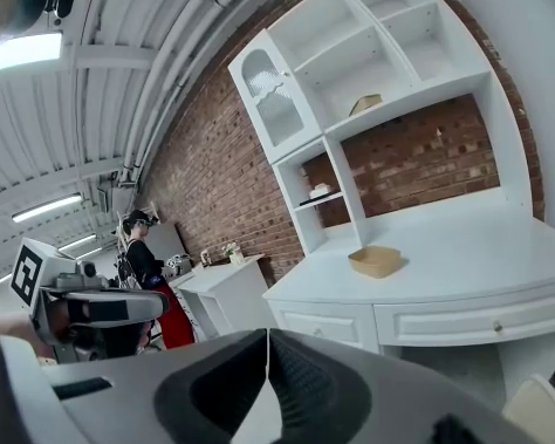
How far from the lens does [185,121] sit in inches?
67.51

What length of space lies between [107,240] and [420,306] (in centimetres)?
548.4

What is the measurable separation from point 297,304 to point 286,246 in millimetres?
845

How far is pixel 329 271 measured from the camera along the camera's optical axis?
2.139 feet

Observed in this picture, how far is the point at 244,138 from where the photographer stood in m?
1.354

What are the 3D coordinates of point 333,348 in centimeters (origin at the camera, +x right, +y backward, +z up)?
(2.7, -6.9, -5.8)

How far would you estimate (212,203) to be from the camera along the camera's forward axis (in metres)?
1.785

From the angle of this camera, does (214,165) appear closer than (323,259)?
No

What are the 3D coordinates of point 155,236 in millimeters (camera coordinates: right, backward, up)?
(-1694, -2131, -164)

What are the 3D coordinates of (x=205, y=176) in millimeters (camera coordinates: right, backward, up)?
(-739, -1740, 486)

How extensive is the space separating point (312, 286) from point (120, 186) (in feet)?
12.146

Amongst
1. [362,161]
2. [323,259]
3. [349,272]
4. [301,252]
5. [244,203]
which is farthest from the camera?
[244,203]

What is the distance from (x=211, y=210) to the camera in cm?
182.9

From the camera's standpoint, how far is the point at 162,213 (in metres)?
2.673

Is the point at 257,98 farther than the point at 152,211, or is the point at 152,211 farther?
the point at 152,211

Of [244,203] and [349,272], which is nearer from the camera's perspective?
[349,272]

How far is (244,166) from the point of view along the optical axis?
142.7 centimetres

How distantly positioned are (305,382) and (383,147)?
107.0cm

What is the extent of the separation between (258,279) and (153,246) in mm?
1658

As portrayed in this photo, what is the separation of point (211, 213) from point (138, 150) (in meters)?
1.518

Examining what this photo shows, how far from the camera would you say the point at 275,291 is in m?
0.646

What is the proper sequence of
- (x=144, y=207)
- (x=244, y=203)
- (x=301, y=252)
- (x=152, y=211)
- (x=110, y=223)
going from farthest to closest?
(x=110, y=223) → (x=144, y=207) → (x=152, y=211) → (x=244, y=203) → (x=301, y=252)

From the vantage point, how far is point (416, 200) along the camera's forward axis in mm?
815
